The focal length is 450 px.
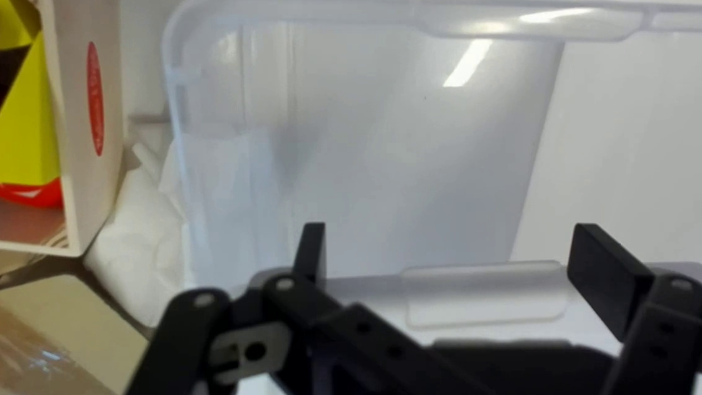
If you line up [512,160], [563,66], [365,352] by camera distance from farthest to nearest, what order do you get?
[512,160], [563,66], [365,352]

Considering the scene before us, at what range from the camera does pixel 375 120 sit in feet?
0.82

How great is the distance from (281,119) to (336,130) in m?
0.03

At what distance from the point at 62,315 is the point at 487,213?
25.2 centimetres

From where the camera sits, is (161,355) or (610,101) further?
(610,101)

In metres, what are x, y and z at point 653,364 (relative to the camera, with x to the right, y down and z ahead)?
(0.054, 0.030, 0.080)

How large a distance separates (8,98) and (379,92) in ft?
0.53

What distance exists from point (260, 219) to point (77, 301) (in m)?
0.10

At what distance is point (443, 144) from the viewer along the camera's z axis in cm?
26.3

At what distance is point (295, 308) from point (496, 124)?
0.19m

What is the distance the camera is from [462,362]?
90mm

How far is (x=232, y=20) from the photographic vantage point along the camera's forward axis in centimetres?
21.8

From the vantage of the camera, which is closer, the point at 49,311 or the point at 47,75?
the point at 47,75

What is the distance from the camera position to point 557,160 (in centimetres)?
27.4

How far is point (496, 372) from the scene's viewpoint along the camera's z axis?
8.8cm

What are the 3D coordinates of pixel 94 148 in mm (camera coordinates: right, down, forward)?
(-116, -22, 209)

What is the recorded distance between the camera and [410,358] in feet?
0.28

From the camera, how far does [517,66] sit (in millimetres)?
241

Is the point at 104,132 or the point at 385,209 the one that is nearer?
the point at 104,132

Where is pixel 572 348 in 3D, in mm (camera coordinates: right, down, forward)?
(47, 32, 95)

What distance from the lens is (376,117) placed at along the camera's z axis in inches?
9.87

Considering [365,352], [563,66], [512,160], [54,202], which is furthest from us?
[512,160]

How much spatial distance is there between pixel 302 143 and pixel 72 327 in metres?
0.16
